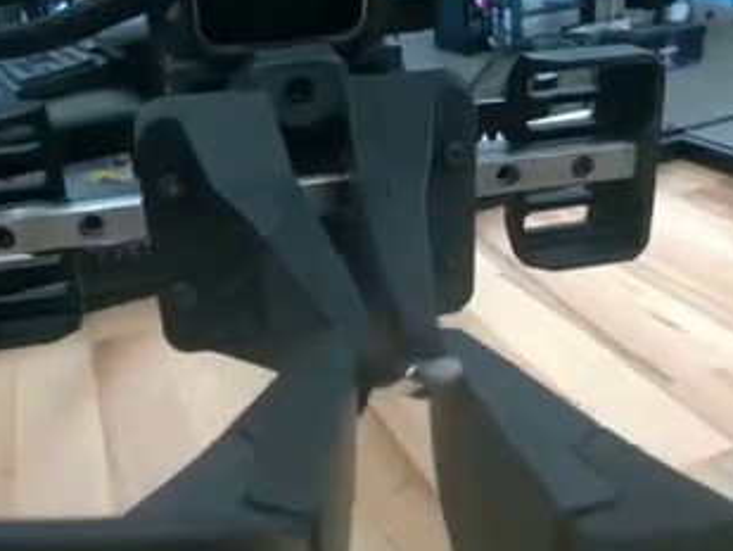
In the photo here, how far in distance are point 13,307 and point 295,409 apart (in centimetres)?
13.5

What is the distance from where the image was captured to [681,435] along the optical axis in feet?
1.21

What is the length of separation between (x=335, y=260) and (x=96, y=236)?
0.07 metres

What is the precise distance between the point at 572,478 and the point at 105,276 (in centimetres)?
50.7

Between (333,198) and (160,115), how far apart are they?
44 mm

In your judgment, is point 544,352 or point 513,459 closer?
point 513,459

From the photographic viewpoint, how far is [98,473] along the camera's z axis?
38.0cm

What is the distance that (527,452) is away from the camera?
0.07 meters

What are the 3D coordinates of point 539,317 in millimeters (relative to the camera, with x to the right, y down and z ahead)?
(104, 25, 476)

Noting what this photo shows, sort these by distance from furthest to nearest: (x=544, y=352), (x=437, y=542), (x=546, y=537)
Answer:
(x=544, y=352)
(x=437, y=542)
(x=546, y=537)

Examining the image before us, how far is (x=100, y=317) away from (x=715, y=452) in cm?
38.1

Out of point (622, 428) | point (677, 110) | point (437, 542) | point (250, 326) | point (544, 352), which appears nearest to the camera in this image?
point (250, 326)

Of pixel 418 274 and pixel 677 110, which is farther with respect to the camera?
pixel 677 110

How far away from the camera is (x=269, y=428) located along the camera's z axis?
7.3 centimetres

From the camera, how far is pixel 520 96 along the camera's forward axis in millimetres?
197

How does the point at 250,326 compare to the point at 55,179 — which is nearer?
the point at 250,326

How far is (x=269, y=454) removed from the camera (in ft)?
0.23

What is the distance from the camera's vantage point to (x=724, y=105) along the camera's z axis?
3494 millimetres

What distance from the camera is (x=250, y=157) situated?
15.4 centimetres

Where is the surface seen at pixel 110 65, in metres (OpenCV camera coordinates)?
(-0.298, -0.244, 0.867)

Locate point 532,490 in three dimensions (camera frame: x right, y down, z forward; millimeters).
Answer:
(15, 19, 70)

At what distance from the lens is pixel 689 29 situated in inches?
158.37

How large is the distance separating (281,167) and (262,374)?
12.07 inches
